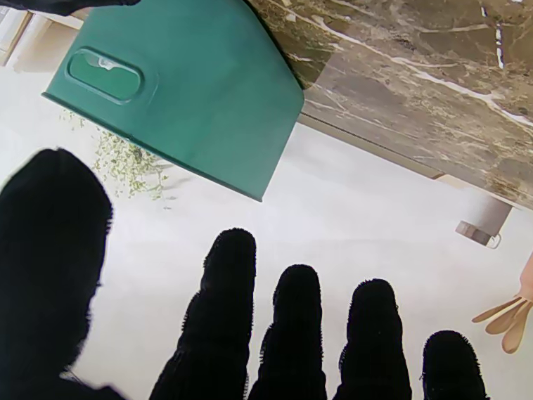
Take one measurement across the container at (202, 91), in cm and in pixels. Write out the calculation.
Real size ≈ 24.3 cm
Edges: (87, 15), (295, 123)
Size in the image = √((295 − 87)² + (123 − 15)²) = 234 px
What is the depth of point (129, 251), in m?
0.753
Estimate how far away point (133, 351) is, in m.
0.718
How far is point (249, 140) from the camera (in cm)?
39.5
